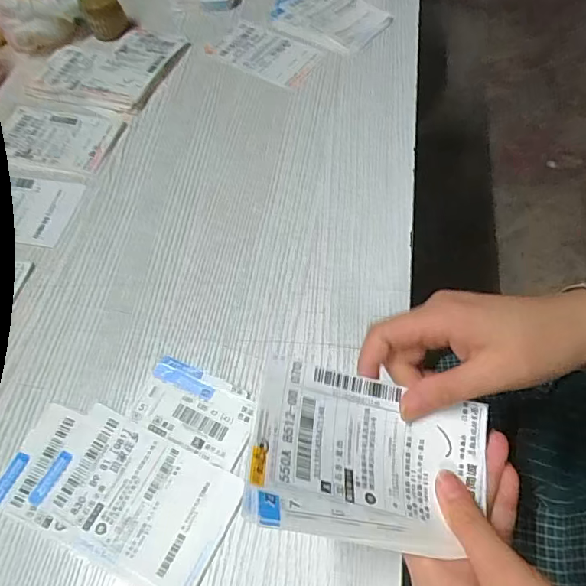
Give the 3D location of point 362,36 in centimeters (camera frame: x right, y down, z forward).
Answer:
(8.2, -29.9, 55.0)

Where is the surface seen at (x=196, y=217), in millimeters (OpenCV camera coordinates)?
(-89, -70, 437)

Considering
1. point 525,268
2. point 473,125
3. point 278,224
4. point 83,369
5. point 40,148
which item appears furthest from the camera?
point 473,125

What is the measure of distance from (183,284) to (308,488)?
22.3cm

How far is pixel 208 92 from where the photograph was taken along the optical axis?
0.53m

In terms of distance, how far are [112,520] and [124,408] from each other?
0.244 feet

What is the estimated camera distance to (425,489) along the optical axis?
10.01 inches

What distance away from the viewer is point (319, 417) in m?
0.26

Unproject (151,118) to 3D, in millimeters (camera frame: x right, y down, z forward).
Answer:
(-152, -187, 505)

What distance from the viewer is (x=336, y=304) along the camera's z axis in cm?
38.2

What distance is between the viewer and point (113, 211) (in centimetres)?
44.5

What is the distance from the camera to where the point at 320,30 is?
1.842 feet

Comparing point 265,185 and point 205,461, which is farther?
point 265,185

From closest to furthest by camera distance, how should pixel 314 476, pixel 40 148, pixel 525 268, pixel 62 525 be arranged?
pixel 314 476, pixel 62 525, pixel 40 148, pixel 525 268

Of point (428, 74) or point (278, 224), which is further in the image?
point (428, 74)

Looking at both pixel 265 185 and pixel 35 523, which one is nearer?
pixel 35 523

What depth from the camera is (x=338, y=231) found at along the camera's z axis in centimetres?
42.0

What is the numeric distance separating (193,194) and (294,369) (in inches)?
9.88

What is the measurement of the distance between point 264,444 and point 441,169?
1.24 m

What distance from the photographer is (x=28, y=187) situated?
0.47 meters

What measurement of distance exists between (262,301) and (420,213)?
92.8cm

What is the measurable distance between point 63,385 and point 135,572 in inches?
5.73

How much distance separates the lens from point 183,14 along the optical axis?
1.939 ft
